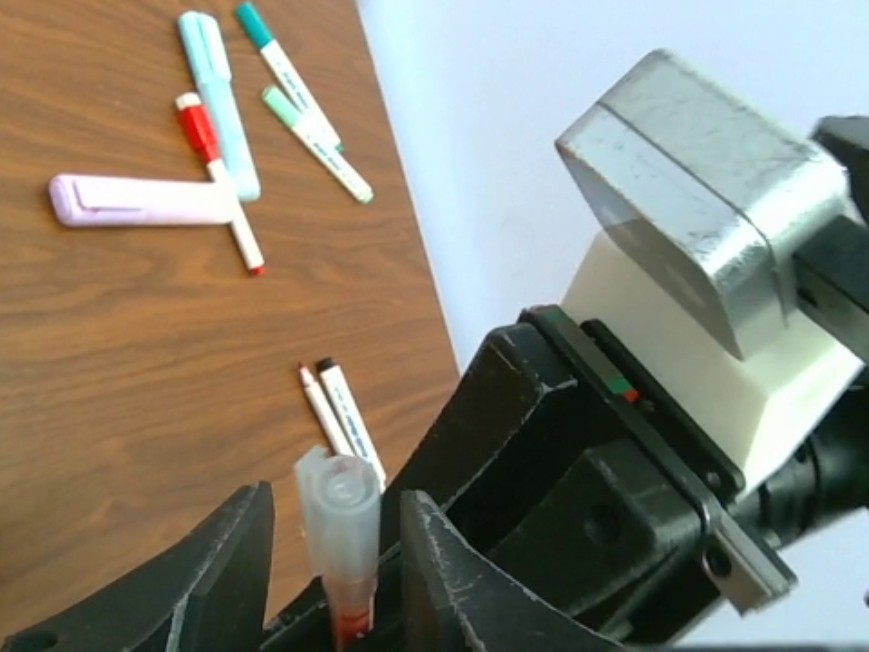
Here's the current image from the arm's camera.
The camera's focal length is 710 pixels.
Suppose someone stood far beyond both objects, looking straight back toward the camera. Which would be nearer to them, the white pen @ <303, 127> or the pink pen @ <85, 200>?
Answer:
The white pen.
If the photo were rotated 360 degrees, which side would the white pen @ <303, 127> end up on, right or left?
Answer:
Left.
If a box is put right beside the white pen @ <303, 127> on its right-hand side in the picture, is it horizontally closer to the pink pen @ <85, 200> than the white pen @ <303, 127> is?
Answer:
No.
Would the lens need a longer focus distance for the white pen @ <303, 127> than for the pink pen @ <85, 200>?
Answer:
Yes.
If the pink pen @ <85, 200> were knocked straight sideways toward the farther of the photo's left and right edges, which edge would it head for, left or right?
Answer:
Right.
